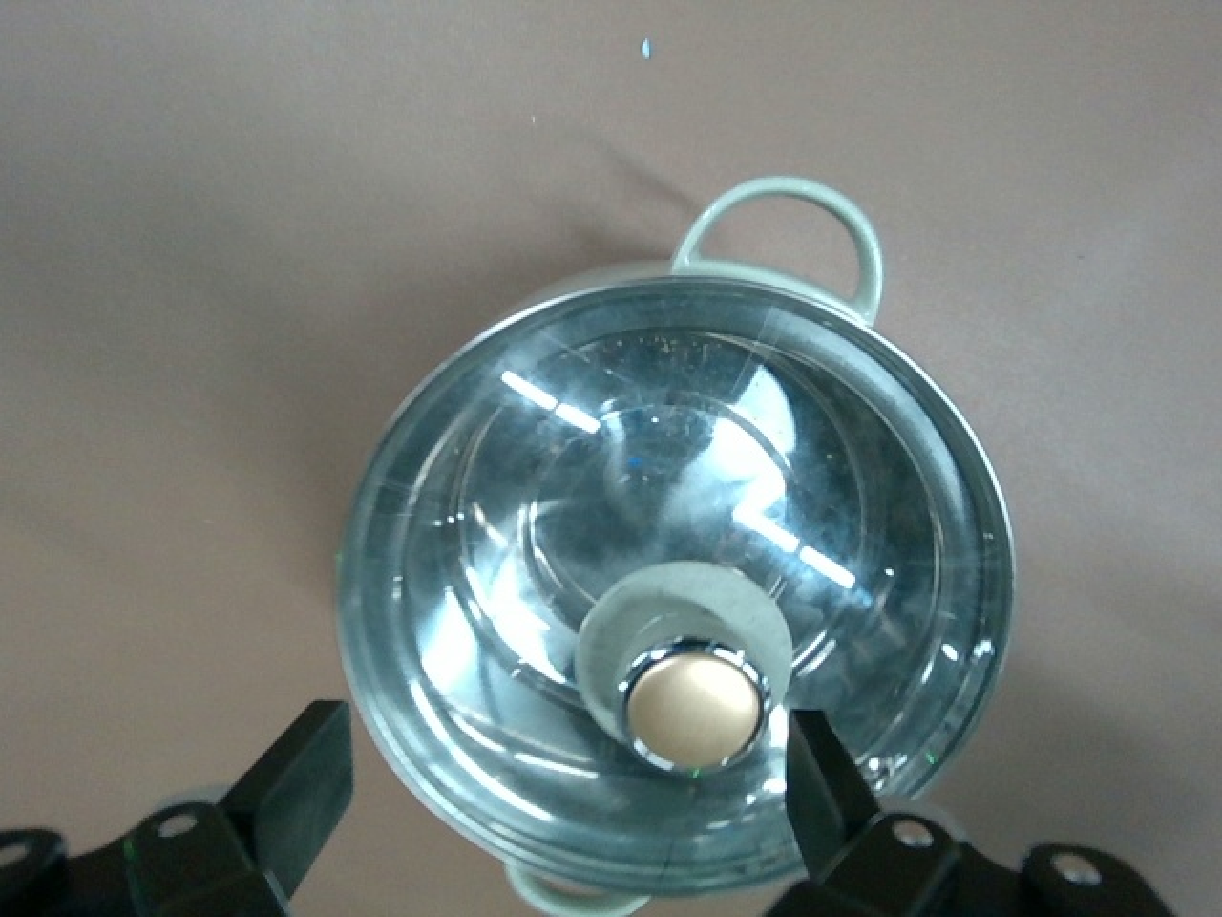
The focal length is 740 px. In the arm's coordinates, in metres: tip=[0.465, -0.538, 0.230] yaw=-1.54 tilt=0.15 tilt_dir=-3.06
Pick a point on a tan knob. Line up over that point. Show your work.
Tan knob: at (694, 705)
Going straight down, the gripper lands at: (581, 618)
Offset right in the picture ≈ 0.032 m
Offset up in the picture ≈ -0.013 m
Picture right, in the arm's axes = (cos(yaw), sin(yaw)) = (cos(-1.54), sin(-1.54)) = (0.031, -1.000)
Picture up, in the arm's axes = (-sin(yaw), cos(yaw)) = (1.000, 0.031)
Move = offset right * picture right + offset up * picture up = 0.032 * (0.031, -1.000) + (-0.013) * (1.000, 0.031) = (-0.012, -0.032) m
New position = tip + move = (0.465, -0.538) + (-0.012, -0.032) = (0.453, -0.570) m
Length of the move = sqrt((-0.012)^2 + (-0.032)^2) = 0.034 m
Lined up before moving (within 0.02 m)? 0.034 >= 0.02, so no
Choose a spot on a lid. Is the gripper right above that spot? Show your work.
Lid: at (718, 421)
Going straight down, the gripper lands at: (581, 618)
Offset right in the picture ≈ 0.059 m
Offset up in the picture ≈ 0.038 m
Picture right, in the arm's axes = (cos(yaw), sin(yaw)) = (cos(-1.54), sin(-1.54)) = (0.031, -1.000)
Picture up, in the arm's axes = (-sin(yaw), cos(yaw)) = (1.000, 0.031)
Move = offset right * picture right + offset up * picture up = 0.059 * (0.031, -1.000) + 0.038 * (1.000, 0.031) = (0.040, -0.058) m
New position = tip + move = (0.465, -0.538) + (0.040, -0.058) = (0.505, -0.596) m
Length of the move = sqrt(0.040^2 + (-0.058)^2) = 0.070 m
Lined up (within 0.02 m)? 0.070 >= 0.02, so no
